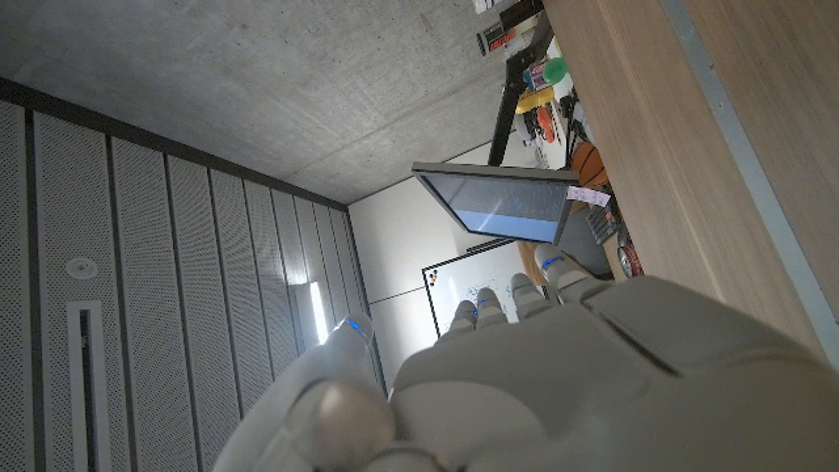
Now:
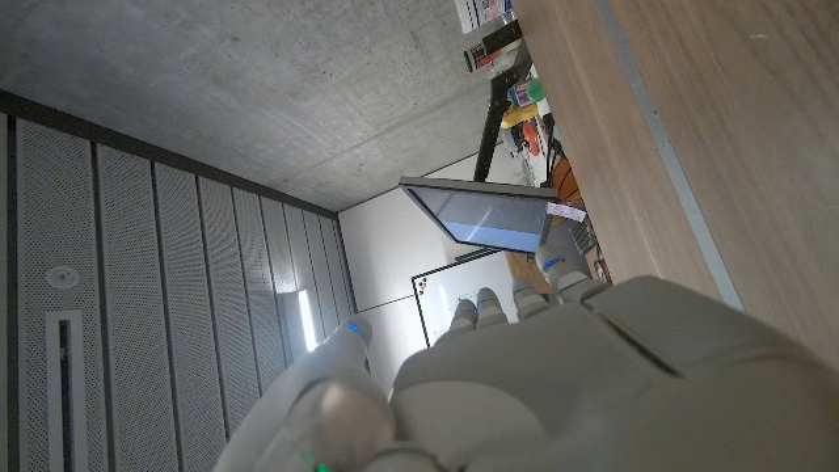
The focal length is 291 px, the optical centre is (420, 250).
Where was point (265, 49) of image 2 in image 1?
[274, 36]
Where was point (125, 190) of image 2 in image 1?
[139, 183]
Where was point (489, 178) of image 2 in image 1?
[504, 164]
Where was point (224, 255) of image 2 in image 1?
[236, 248]
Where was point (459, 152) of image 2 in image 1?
[470, 142]
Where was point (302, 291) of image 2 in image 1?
[313, 283]
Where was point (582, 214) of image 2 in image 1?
[606, 197]
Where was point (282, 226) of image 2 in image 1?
[293, 218]
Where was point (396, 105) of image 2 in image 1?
[406, 93]
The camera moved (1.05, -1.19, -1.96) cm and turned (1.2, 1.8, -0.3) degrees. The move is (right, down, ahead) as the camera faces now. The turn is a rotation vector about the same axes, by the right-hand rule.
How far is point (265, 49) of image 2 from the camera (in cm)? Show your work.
In image 1: (274, 36)
Lens distortion: small, but non-square pixels can throw off triangulation
Depth by eye ≈ 108.6 cm
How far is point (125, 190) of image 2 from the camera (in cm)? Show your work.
In image 1: (139, 183)
Lens distortion: small
With the camera's turn undone = (139, 183) rotated by (-1.2, -1.8, 0.3) degrees = (123, 186)
Disparity in y = 186 − 190 = -4 px, too small to triangulate
Depth by eye ≈ 122.5 cm
